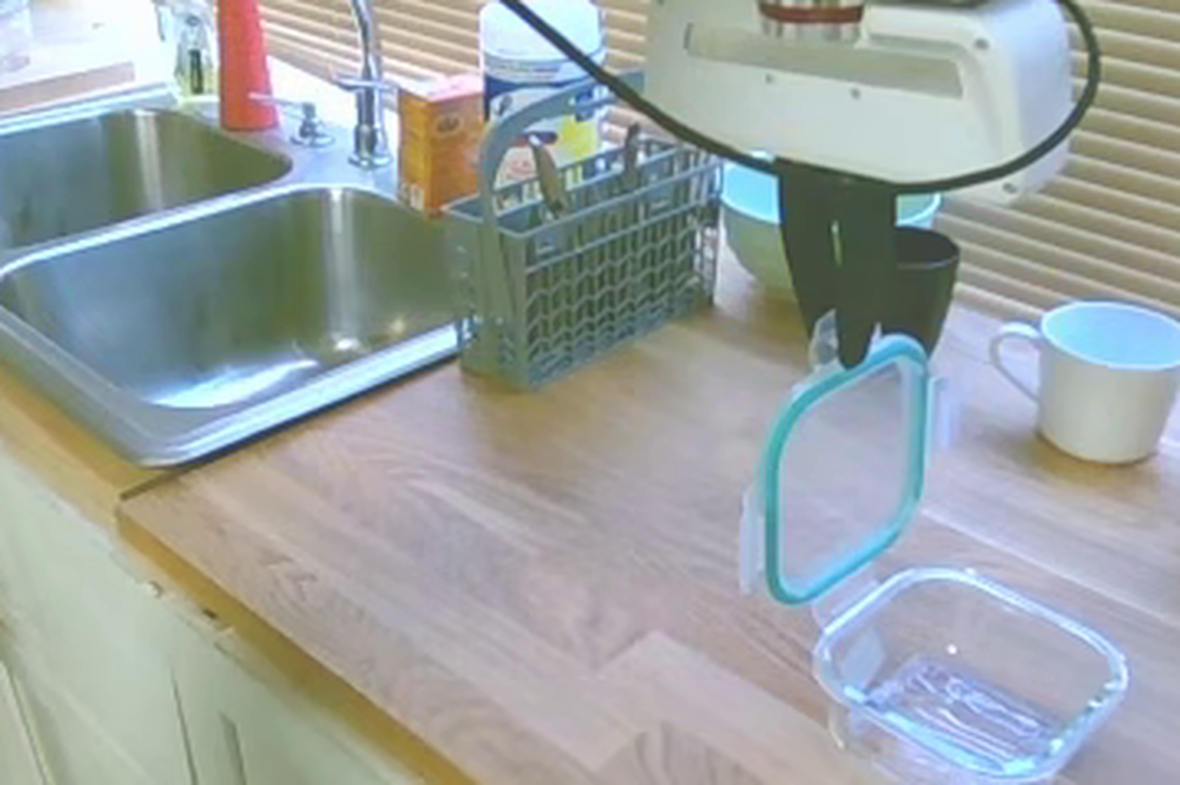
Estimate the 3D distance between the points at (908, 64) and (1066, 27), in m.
0.058
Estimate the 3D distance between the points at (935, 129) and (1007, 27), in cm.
5.4
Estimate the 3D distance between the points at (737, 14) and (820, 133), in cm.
6.1
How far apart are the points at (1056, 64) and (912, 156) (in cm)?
6.5
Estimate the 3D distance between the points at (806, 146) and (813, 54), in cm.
3.9
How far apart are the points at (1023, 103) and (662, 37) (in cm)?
18.3
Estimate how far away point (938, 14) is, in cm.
46.7
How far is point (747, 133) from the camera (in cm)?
57.1
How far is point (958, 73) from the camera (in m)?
0.485
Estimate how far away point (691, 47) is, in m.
0.573
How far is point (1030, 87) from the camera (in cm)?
46.4
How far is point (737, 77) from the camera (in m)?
0.561
